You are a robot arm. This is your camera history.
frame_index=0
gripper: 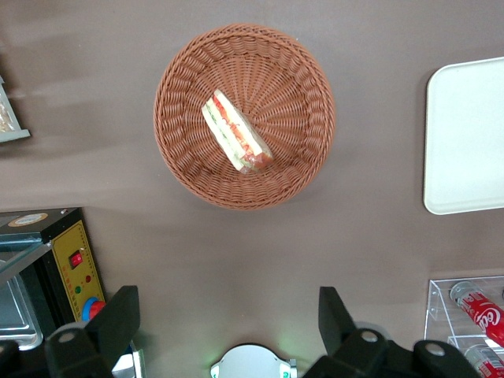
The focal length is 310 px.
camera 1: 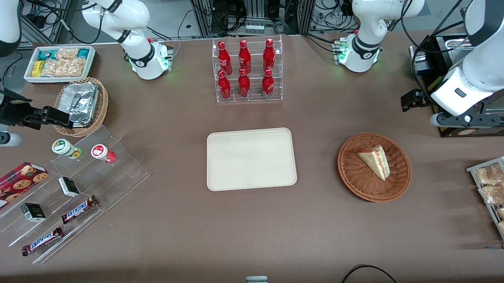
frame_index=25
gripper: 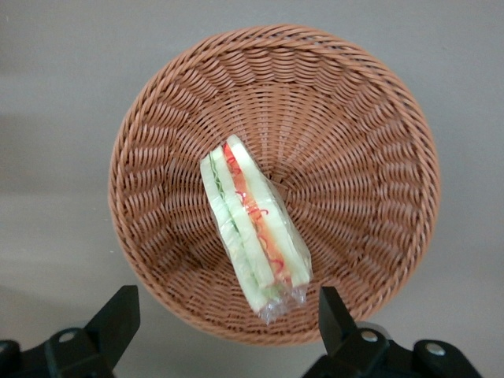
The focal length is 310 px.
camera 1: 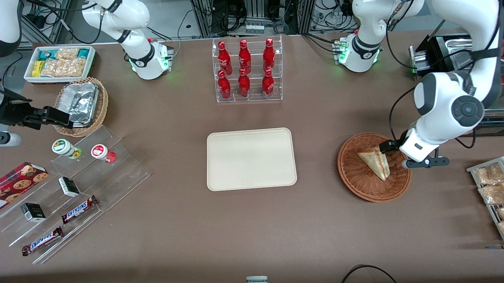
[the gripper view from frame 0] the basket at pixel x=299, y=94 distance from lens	51.3 cm
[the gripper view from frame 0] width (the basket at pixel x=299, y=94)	29.1 cm
